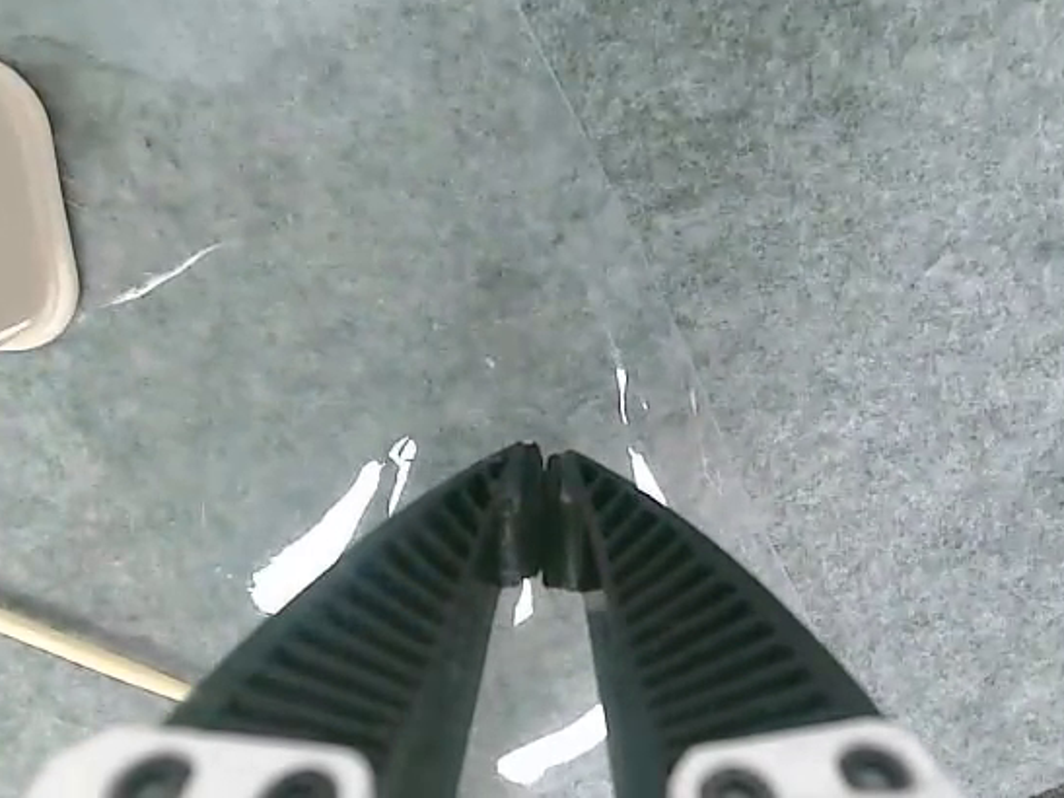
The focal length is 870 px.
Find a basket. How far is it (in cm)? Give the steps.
Pixel: (12, 205)
Edges: (26, 80), (26, 349)
Size in pixels = 349 - 80 = 269 px
Real size ~ 6.8 cm
Depth = focal length * real size / size in pixels = 870 * 6.8 / 269 = 22.0 cm
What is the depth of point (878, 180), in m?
0.229
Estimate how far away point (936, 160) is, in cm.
22.8
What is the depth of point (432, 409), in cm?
24.1
